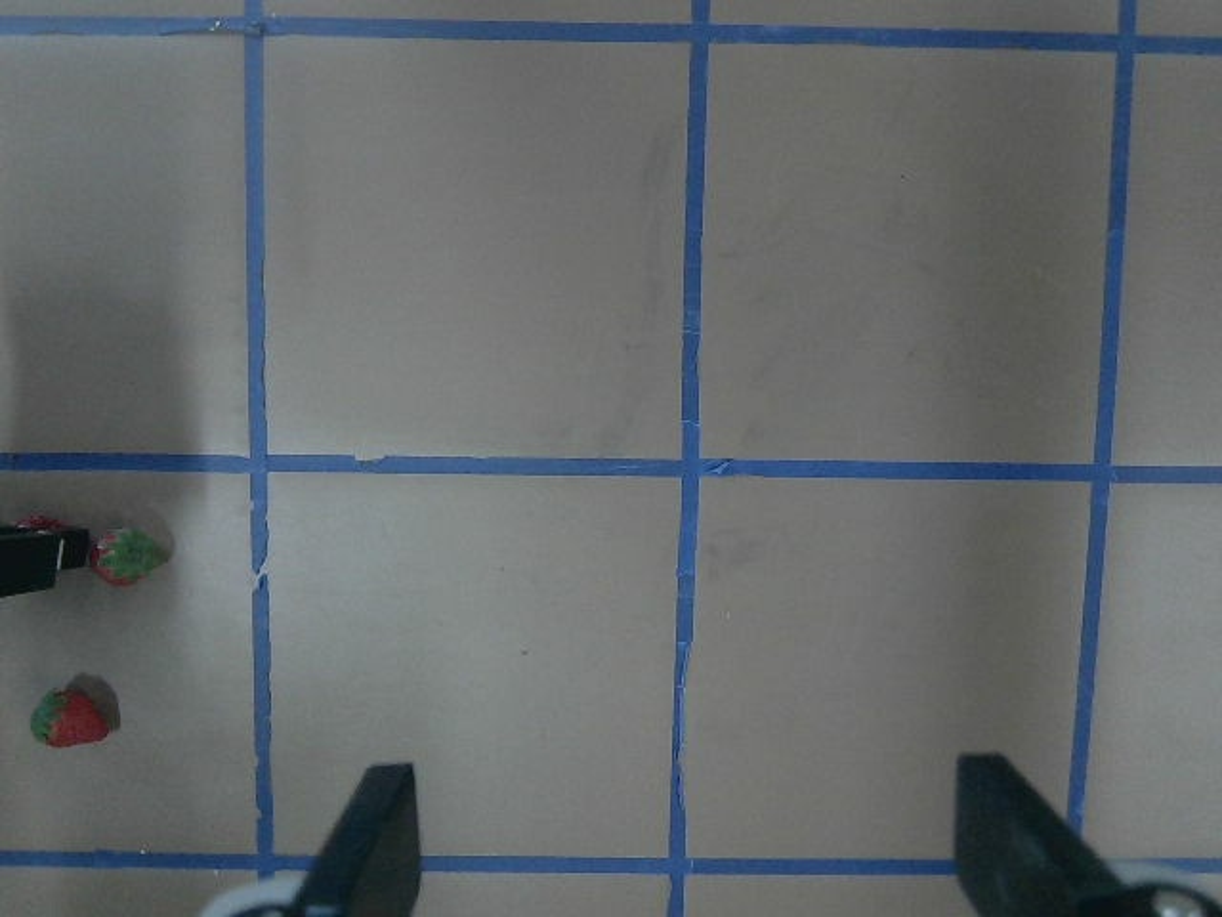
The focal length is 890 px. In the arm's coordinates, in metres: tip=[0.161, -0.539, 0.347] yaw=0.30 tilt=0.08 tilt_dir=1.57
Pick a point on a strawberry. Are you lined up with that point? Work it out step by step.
Strawberry: pixel (125, 554)
Going straight down, the gripper lands at: (628, 543)
Error right in the picture ≈ -0.273 m
Error up in the picture ≈ 0.005 m
Picture right, in the arm's axes = (cos(yaw), sin(yaw)) = (cos(0.30), sin(0.30)) = (0.955, 0.296)
Picture up, in the arm's axes = (-sin(yaw), cos(yaw)) = (-0.296, 0.955)
Move = error right · picture right + error up · picture up = -0.273 · (0.955, 0.296) + 0.005 · (-0.296, 0.955) = (-0.262, -0.076) m
New position = tip + move = (0.161, -0.539) + (-0.262, -0.076) = (-0.101, -0.615) m
Distance to move = √((-0.262)² + (-0.076)²) = 0.273 m
Lined up (within 0.02 m)? 0.273 ≥ 0.02, so no
